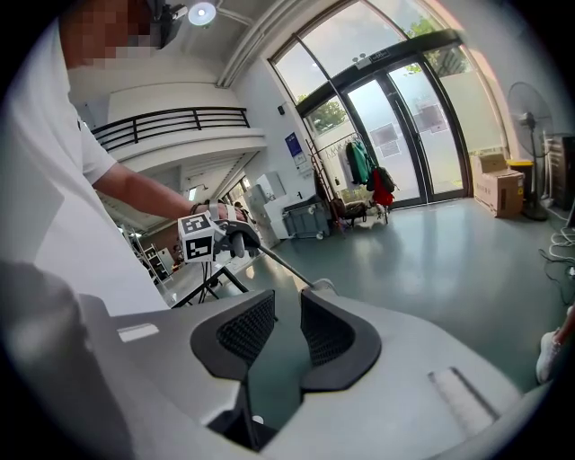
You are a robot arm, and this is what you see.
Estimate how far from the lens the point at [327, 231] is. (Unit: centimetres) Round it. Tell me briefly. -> Looking through the camera, the point at [327, 231] is about 235 cm away.
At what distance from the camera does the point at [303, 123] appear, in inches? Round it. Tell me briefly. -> The camera sees the point at [303, 123] at a depth of 92 in.
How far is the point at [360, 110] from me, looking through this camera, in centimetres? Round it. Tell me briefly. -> From the viewpoint of this photo, the point at [360, 110] is 171 cm away.
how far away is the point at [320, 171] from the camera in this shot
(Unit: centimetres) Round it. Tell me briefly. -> The distance between the lens and the point at [320, 171] is 231 cm.
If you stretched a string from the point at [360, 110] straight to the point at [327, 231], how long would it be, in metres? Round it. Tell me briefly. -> The Euclidean distance from the point at [360, 110] to the point at [327, 231] measures 2.18 m.
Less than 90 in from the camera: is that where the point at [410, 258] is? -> yes
